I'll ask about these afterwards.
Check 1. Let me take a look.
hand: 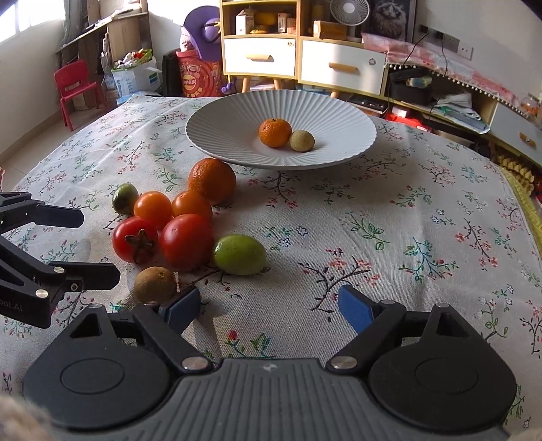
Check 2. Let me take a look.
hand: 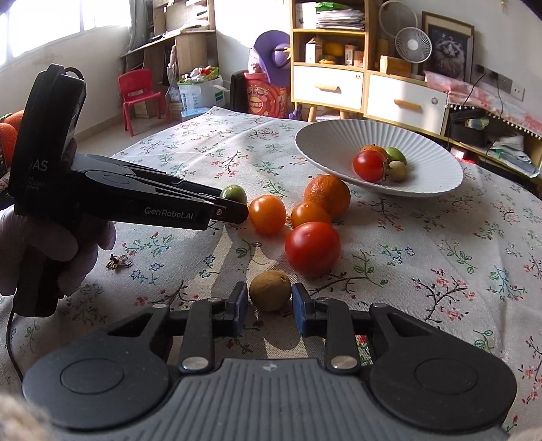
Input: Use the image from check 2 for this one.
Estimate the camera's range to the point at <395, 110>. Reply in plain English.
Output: Along the camera's viewing axis, the point at <395, 110> is 91.5 cm out.
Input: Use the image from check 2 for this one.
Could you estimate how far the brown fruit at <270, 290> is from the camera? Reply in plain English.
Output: The z-distance from the camera to the brown fruit at <270, 290> is 14.0 cm.
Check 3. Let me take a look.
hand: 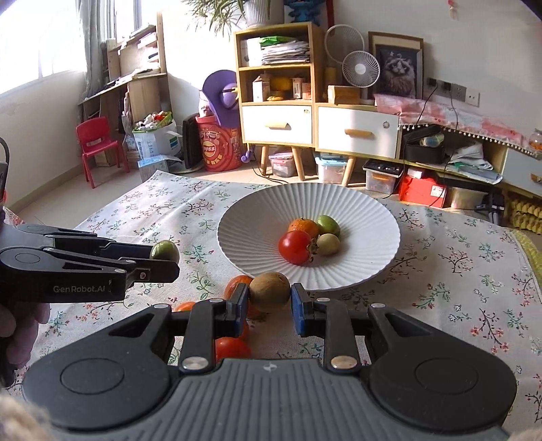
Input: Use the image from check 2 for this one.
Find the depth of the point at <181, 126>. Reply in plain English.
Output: Measured from the camera, the point at <181, 126> is 48.1 cm away.
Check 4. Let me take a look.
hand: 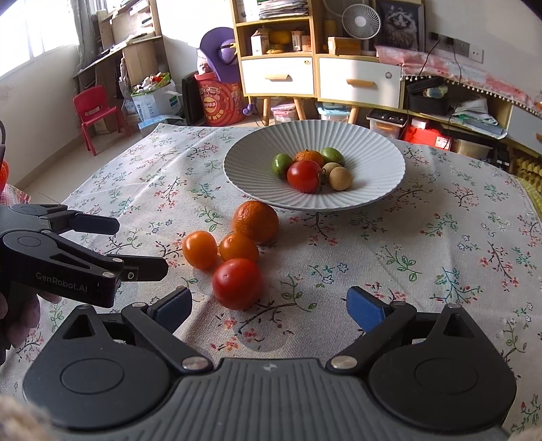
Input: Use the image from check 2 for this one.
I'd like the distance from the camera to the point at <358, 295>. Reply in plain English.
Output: From the lens, the point at <358, 295> is about 15.7 cm away.
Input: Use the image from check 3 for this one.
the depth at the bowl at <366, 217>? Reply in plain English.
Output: The camera sees the bowl at <366, 217> at a depth of 30.2 cm.
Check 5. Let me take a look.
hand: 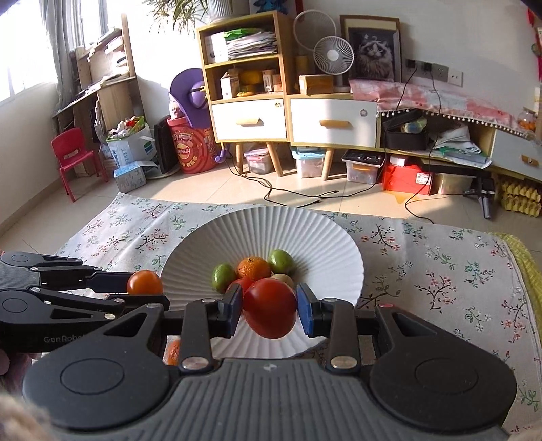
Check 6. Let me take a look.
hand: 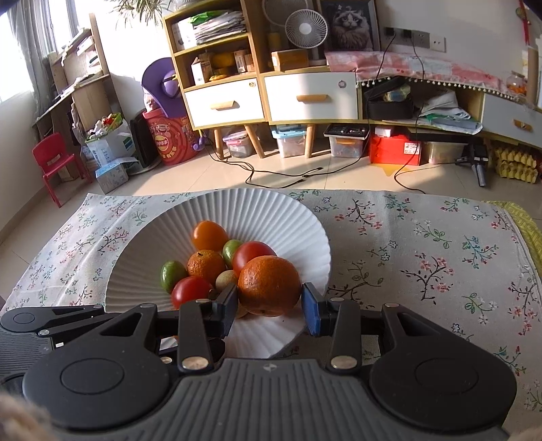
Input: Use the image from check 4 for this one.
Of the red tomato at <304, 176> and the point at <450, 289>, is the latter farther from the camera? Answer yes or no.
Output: No
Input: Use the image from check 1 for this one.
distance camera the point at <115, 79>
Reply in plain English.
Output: From the lens, the point at <115, 79> is about 120.2 cm away.
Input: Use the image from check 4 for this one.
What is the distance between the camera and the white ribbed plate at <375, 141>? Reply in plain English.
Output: The white ribbed plate at <375, 141> lies at roughly 29.1 cm from the camera.
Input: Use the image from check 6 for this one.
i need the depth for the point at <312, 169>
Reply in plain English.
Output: Relative to the camera, the point at <312, 169> sits at a depth of 102.2 cm.
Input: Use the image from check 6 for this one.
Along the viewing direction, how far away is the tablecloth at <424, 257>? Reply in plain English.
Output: Looking through the camera, the tablecloth at <424, 257> is about 20.7 cm away.
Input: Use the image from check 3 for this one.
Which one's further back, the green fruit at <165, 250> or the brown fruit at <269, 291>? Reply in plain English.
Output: Of the green fruit at <165, 250> and the brown fruit at <269, 291>, the more remote from the camera is the green fruit.
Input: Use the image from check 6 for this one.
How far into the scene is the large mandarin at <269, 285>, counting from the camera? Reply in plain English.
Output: The camera is separated from the large mandarin at <269, 285> by 12.8 cm.
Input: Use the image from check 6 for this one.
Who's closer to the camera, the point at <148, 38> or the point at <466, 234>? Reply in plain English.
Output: Comparing how far the point at <148, 38> and the point at <466, 234> are from the camera, the nearer is the point at <466, 234>.
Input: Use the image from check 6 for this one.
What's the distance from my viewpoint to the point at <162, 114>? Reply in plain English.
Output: The picture puts the point at <162, 114> at a depth of 112.5 cm.
